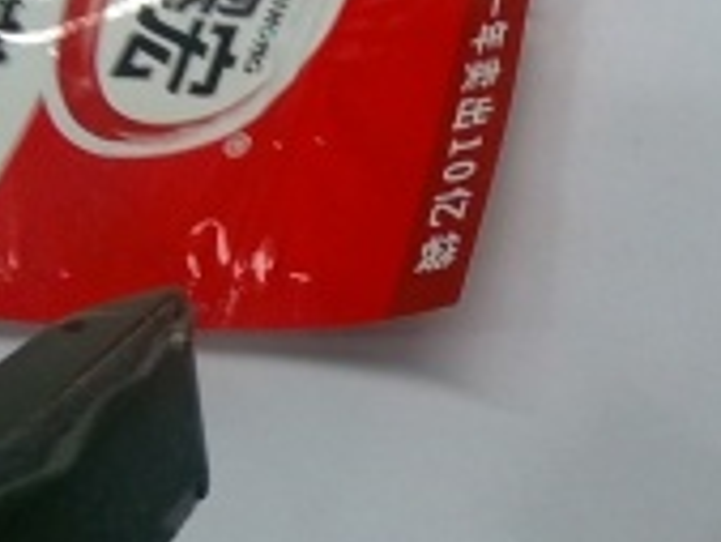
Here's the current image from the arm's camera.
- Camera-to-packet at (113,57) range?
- about 8.3 inches
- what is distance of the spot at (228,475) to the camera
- about 6.2 inches
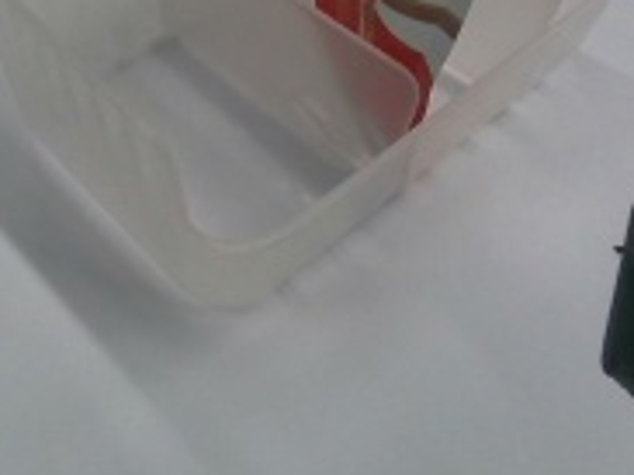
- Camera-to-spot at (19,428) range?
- about 8.8 inches
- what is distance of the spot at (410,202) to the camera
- about 11.6 inches
